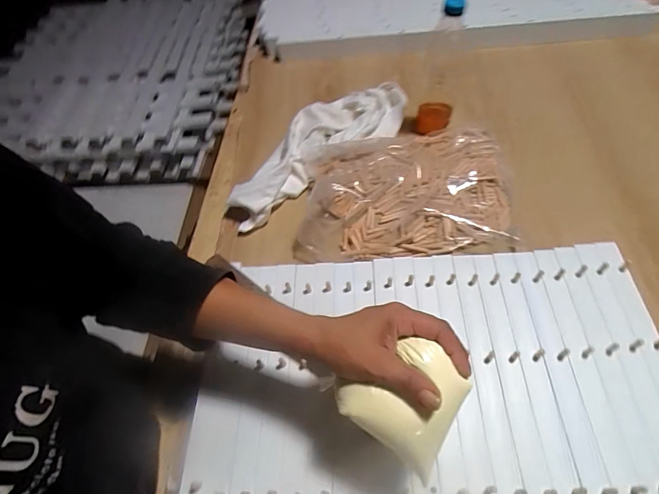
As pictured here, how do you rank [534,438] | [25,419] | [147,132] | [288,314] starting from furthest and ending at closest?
[147,132]
[534,438]
[288,314]
[25,419]

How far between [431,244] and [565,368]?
22.7 centimetres

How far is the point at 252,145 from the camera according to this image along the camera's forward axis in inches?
37.74

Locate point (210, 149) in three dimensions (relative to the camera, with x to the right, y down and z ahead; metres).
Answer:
(-0.517, -0.426, 1.733)

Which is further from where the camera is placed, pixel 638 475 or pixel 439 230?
pixel 439 230

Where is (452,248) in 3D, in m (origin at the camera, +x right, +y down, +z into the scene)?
(0.177, 0.001, 0.572)

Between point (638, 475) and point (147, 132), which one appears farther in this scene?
point (147, 132)

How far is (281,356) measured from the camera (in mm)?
456

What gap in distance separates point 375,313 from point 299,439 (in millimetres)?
174

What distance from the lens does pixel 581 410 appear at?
406mm

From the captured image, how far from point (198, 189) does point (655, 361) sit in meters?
1.572

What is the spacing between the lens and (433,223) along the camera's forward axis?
59.0 centimetres

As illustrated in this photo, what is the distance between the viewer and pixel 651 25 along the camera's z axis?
2.604 ft

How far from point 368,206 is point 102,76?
1719mm

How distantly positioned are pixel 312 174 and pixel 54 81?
68.22 inches

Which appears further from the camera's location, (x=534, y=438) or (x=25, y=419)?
(x=534, y=438)

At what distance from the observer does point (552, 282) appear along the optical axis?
482mm

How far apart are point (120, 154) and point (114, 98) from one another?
283 mm

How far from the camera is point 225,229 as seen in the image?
64.9cm

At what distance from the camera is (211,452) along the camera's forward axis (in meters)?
0.407

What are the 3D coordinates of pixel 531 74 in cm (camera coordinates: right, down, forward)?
(39.0, -33.2, 76.5)

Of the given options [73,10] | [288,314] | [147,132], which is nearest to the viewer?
[288,314]

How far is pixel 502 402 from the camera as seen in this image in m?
0.420
